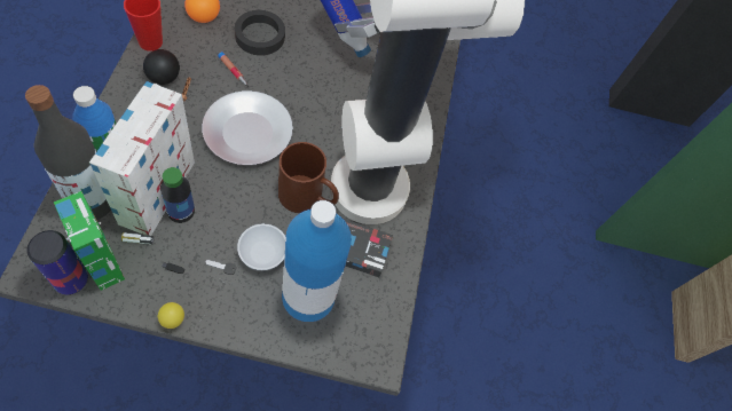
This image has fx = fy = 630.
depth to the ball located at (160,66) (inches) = 45
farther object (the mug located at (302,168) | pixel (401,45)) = mug located at (302,168)
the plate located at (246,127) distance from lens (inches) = 47
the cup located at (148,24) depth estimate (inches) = 46
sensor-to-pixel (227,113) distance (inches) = 47
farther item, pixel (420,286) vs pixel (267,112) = pixel (420,286)
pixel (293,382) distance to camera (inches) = 64
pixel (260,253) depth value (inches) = 42
